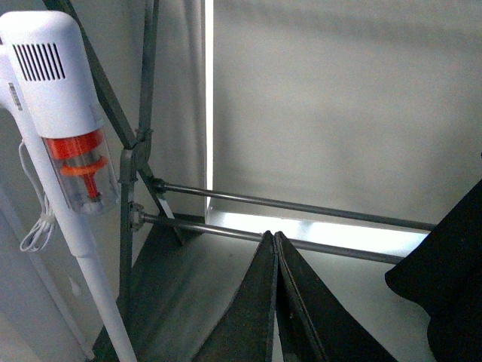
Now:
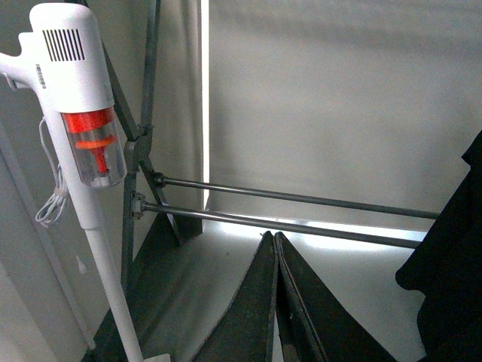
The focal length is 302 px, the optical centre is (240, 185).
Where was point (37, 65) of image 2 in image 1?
[10, 84]
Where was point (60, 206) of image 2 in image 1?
[48, 232]
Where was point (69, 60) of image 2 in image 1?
[47, 80]
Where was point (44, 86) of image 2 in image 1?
[19, 107]
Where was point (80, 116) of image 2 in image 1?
[65, 141]
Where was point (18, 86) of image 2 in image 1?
out of view
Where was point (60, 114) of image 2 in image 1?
[41, 138]
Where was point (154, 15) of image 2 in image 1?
[151, 10]
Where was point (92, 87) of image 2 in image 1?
[76, 108]
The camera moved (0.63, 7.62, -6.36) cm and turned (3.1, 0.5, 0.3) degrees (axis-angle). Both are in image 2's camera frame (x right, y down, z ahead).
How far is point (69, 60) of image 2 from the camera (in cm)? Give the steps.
In image 1: (47, 80)
Lens distortion: small
With the camera's turn undone = (47, 80) rotated by (-3.1, -0.5, -0.3) degrees = (46, 98)
Parallax in y = 98 - 60 = 38 px
Pixels from centre = 98 - 185 = -87 px
Depth = (focal length · move down - pixels from centre · move ahead) / parallax = (302 · 7.62 - (-87) · (-6.36)) / 38 = (2301.24 - 553.32) / 38 = 1747.92 / 38 = 46.0 cm
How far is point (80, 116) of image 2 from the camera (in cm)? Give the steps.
In image 1: (65, 141)
Lens distortion: small
With the camera's turn undone = (65, 141) rotated by (-3.1, -0.5, -0.3) degrees = (62, 158)
Parallax in y = 158 - 116 = 42 px
Pixels from centre = 158 - 185 = -27 px
Depth = (focal length · move down - pixels from centre · move ahead) / parallax = (302 · 7.62 - (-27) · (-6.36)) / 42 = (2301.24 - 171.72) / 42 = 2129.52 / 42 = 50.7 cm
